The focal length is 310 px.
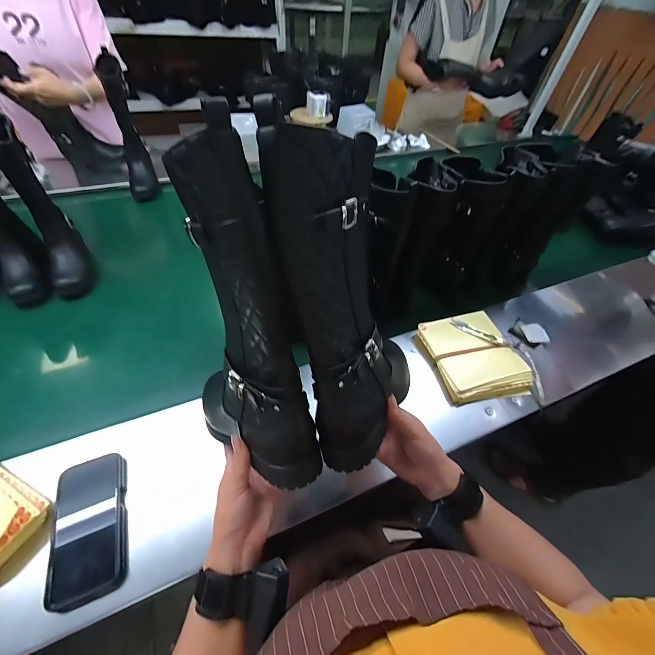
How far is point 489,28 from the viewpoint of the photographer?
1346 mm

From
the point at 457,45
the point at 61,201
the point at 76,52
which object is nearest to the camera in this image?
the point at 76,52

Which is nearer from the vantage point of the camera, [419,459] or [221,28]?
[419,459]

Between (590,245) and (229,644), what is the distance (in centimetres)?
139.3

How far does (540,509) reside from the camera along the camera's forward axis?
45.59 inches

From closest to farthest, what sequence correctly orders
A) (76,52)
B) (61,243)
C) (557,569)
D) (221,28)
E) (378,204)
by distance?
(557,569)
(378,204)
(61,243)
(76,52)
(221,28)

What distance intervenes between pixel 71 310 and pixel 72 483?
424 mm

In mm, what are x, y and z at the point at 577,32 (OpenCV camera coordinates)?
(975, -1149, 1188)

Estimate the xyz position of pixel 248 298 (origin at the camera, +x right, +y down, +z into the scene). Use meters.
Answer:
(-0.065, -0.024, 0.251)

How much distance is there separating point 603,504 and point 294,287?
4.869ft

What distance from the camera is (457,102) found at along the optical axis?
1.375 meters

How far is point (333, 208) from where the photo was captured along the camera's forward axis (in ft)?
0.833

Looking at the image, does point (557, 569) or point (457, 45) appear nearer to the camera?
point (557, 569)

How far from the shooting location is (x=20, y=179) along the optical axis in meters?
0.609

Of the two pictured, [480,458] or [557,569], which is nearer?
[557,569]

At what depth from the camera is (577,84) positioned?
54.28 inches

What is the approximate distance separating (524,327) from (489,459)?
821mm

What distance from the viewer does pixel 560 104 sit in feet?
4.745

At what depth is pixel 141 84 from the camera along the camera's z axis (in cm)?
184.9

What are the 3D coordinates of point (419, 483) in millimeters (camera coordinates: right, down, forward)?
(115, 194, 379)

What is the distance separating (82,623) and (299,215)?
0.517 metres

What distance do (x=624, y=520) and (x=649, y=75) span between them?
163.0cm

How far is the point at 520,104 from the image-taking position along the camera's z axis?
174.0 centimetres
